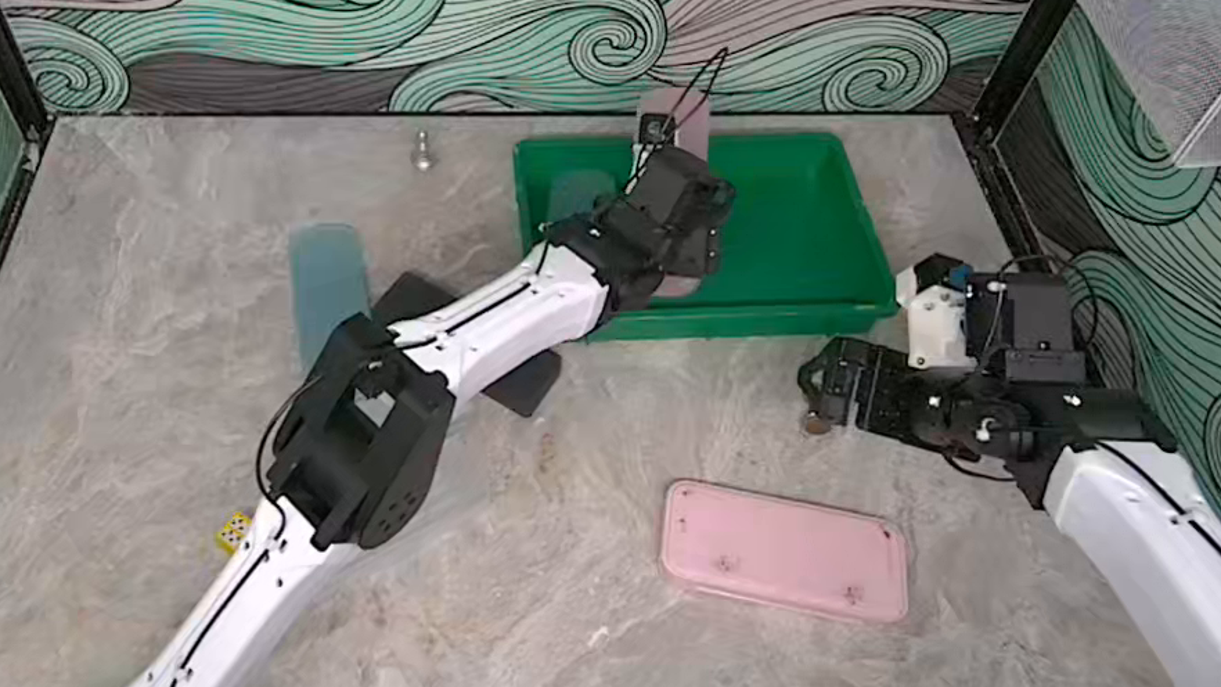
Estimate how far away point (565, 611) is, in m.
0.861
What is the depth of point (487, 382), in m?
0.684
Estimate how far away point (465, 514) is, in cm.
90.9
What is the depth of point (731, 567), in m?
0.852
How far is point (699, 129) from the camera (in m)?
1.020
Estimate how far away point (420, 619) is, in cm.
85.5
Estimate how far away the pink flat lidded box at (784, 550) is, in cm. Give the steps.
Physical size ≈ 21.3 cm
Opposite edges: (657, 526), (910, 574)
Size in the image = sqrt((910 - 657)^2 + (574 - 526)^2) = 258 px
Focal length ≈ 1010 px
Depth = focal length * physical size / size in the image = 1010 * 21.3 / 258 = 83.4 cm
